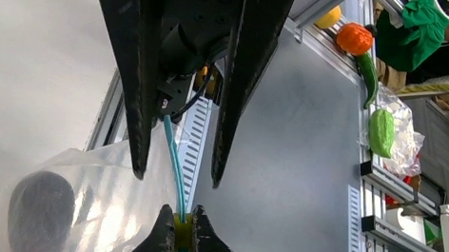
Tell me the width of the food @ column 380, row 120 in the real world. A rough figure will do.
5 cm
